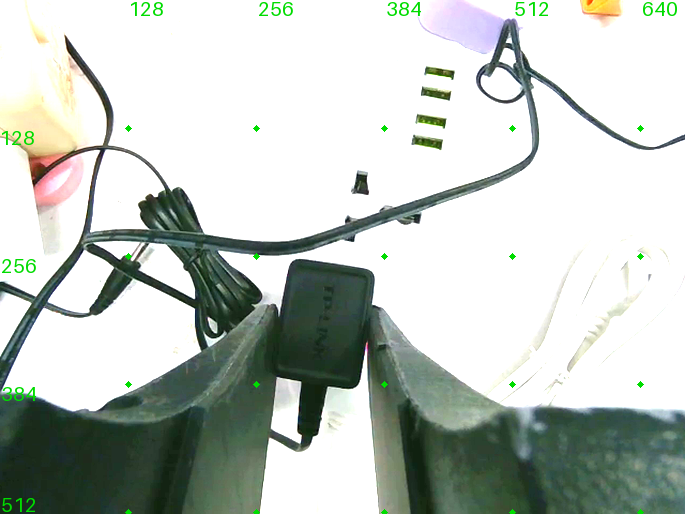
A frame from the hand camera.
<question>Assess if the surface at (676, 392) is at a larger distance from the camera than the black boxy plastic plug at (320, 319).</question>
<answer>Yes</answer>
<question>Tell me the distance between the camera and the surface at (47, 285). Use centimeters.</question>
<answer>Approximately 18.0 centimeters.</answer>
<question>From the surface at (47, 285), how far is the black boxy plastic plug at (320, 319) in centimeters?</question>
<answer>It's about 12.0 centimeters.</answer>
